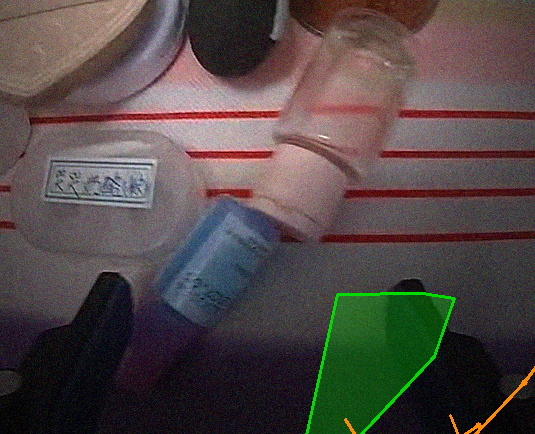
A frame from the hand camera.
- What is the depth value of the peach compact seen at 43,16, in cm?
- 12.4 centimeters.
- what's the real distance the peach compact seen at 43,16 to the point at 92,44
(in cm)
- 2.0 centimeters.
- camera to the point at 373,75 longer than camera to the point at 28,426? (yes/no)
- Yes.
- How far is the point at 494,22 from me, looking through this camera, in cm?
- 13.7 centimeters.
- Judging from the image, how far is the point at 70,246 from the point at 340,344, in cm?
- 8.1 centimeters.
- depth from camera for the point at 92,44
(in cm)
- 12.1 centimeters.
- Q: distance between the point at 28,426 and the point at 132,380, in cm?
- 5.5 centimeters.
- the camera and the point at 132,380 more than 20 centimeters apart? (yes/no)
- No.
